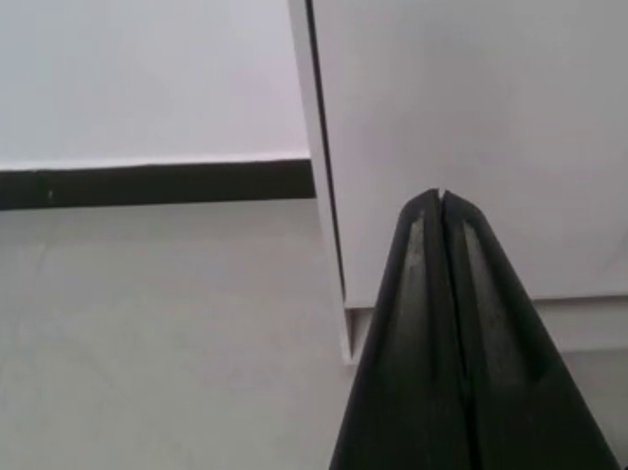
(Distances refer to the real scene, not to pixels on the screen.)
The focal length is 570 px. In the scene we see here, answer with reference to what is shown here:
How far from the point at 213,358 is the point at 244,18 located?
30.5cm

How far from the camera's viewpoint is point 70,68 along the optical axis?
1.755 ft

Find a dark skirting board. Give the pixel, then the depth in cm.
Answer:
(68, 185), 63.0 cm

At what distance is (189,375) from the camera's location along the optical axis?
53.5 cm

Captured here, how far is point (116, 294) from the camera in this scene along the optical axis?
0.591 metres

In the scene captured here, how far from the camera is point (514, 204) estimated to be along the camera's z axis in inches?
13.00

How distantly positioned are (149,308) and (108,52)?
24.0cm

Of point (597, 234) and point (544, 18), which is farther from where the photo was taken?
point (597, 234)

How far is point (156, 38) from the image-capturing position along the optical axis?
0.507m

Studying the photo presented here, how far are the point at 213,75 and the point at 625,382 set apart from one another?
474mm

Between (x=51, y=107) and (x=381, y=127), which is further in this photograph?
(x=51, y=107)

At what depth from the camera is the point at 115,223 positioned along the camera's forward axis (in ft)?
2.103

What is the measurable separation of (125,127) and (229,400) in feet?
0.927

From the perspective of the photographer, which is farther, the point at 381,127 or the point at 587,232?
the point at 587,232

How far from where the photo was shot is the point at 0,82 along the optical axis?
1.807ft

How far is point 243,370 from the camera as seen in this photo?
0.532m

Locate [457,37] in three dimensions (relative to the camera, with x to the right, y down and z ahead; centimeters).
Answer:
(6.4, -8.9, 24.6)

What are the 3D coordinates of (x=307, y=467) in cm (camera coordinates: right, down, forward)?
(-0.5, 19.5, 47.7)
